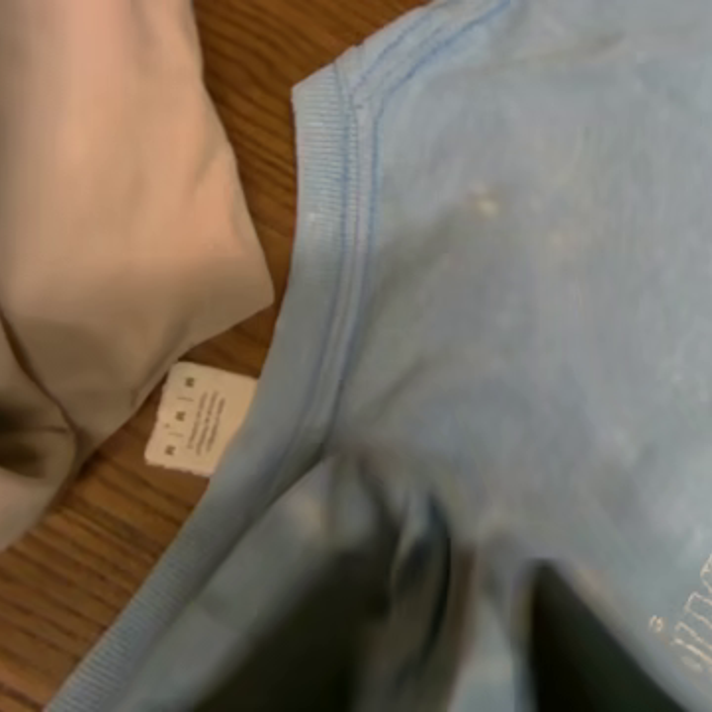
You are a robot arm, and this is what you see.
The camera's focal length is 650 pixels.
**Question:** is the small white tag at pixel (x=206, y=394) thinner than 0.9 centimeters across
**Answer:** Nope

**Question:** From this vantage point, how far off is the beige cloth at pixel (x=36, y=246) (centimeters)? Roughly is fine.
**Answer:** 13 centimeters

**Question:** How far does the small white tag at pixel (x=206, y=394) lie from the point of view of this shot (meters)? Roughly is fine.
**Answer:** 0.16 meters

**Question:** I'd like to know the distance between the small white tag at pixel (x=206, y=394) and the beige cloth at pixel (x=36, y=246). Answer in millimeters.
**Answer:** 52 millimeters

